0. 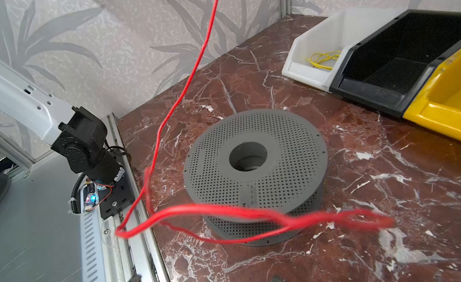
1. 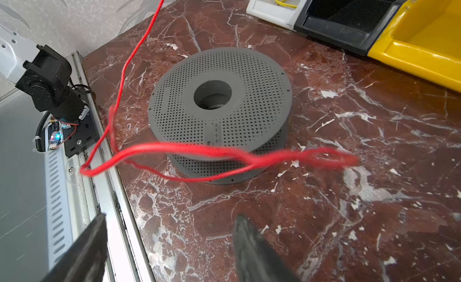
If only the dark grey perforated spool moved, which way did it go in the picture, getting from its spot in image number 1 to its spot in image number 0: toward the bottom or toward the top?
toward the bottom
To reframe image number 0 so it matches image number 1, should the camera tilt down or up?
down
